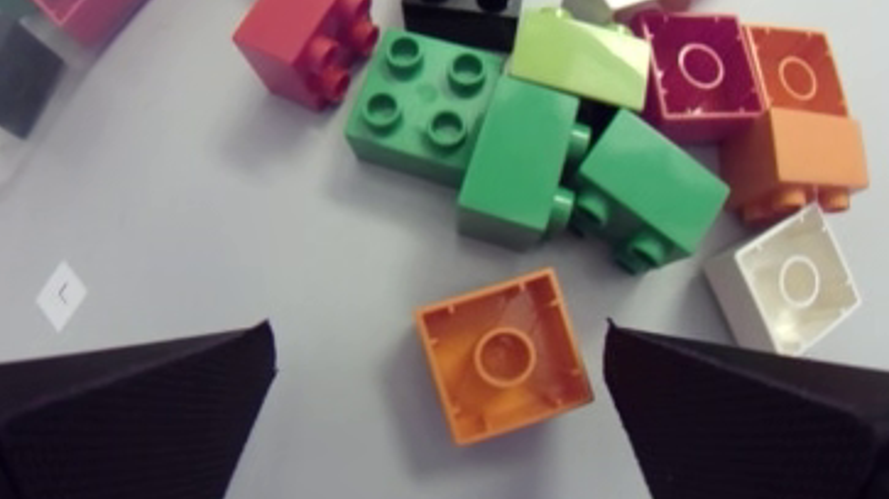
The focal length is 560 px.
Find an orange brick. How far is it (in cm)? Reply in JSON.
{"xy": [495, 333], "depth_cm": 11.7}
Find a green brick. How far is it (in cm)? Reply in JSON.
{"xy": [647, 196], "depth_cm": 11.3}
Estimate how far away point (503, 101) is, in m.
0.119
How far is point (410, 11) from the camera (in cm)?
14.2
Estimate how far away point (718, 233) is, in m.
0.141
